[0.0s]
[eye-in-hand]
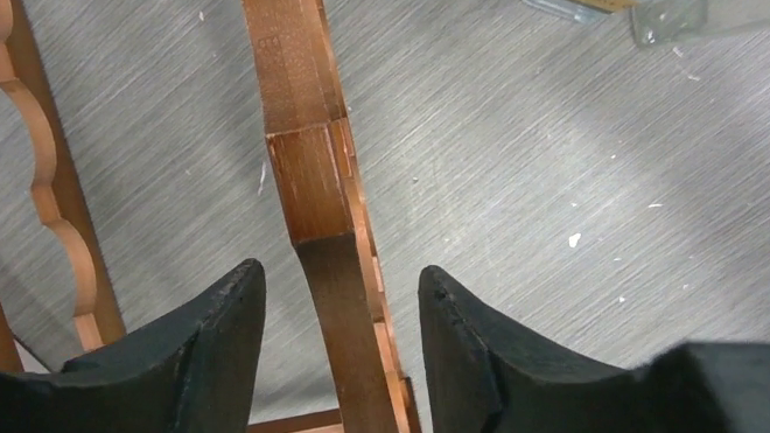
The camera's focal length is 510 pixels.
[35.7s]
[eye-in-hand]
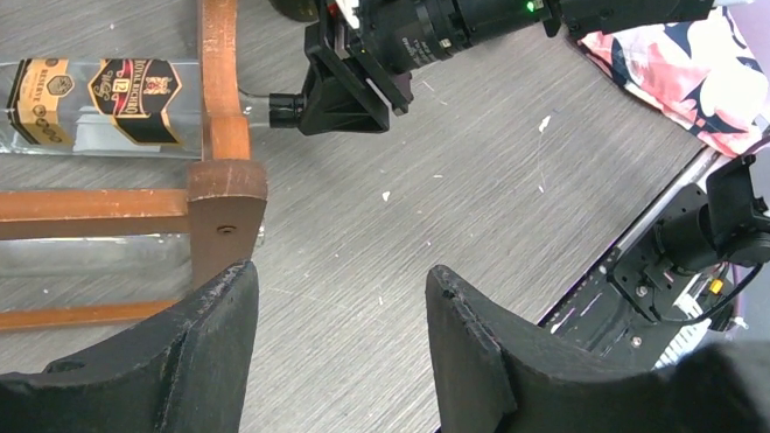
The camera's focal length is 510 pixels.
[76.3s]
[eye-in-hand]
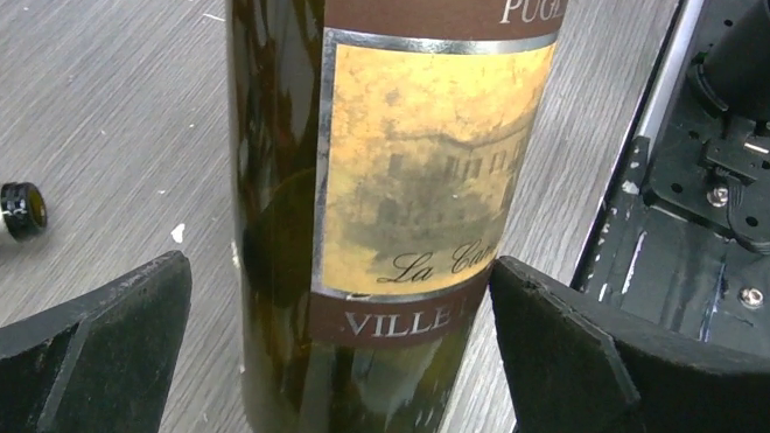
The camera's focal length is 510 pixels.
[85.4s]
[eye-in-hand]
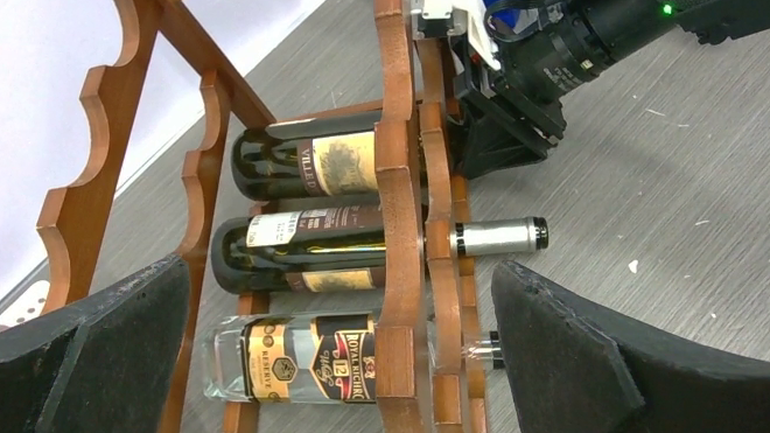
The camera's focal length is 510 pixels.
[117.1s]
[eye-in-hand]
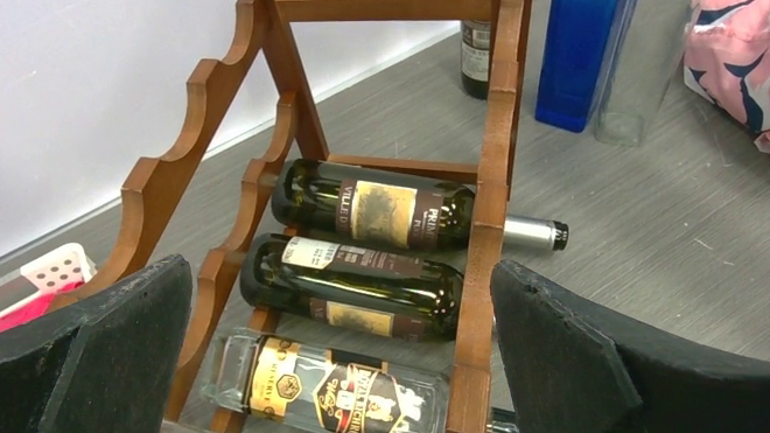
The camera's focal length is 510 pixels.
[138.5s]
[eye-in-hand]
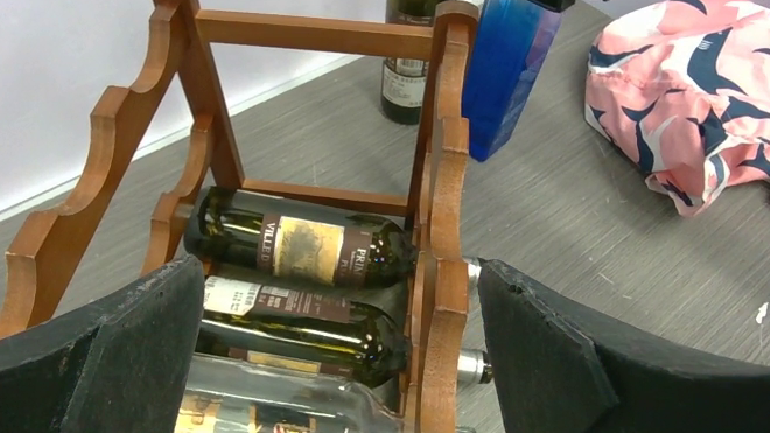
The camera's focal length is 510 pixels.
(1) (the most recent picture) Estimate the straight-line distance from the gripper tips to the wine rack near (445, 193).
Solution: about 14.4 cm
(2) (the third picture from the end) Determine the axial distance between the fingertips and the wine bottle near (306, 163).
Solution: about 24.8 cm
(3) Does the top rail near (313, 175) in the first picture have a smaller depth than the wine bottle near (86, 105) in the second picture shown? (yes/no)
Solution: yes
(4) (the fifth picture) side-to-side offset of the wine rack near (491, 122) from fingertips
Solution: right 8.6 cm
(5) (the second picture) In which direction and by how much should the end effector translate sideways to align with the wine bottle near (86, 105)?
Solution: left 19.1 cm
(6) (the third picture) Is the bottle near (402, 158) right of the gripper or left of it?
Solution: right
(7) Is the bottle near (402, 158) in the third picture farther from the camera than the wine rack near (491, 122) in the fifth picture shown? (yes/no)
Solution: no
